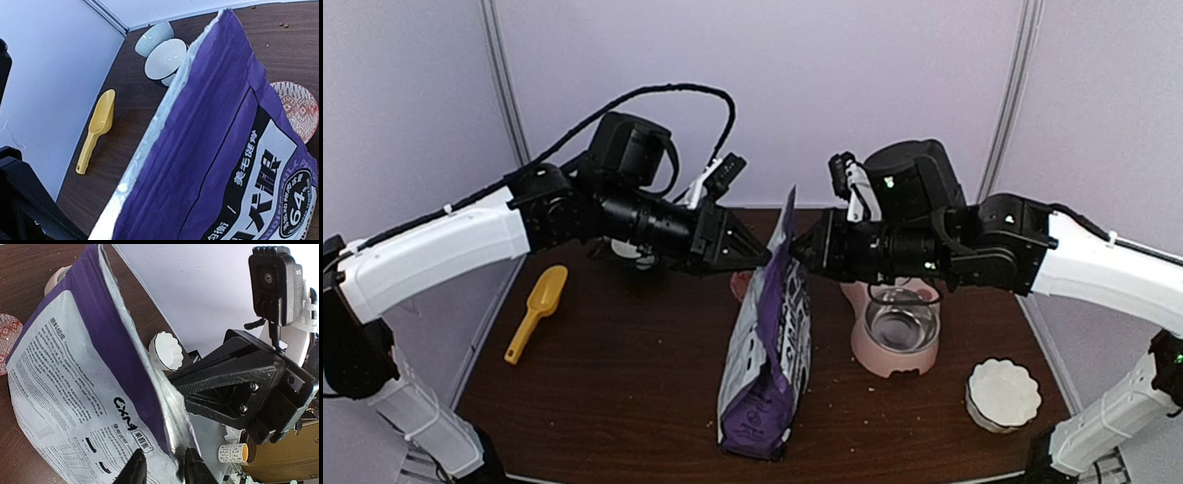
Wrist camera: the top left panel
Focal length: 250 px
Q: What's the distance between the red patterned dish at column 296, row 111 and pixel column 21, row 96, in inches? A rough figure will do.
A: 26 in.
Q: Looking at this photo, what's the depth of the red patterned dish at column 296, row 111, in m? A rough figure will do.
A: 0.35 m.
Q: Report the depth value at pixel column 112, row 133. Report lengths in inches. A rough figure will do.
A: 25 in.
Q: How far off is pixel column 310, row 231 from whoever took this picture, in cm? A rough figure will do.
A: 28 cm.
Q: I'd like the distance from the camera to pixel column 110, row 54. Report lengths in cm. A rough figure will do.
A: 84 cm.
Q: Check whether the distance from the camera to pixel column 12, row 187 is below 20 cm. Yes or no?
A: Yes.
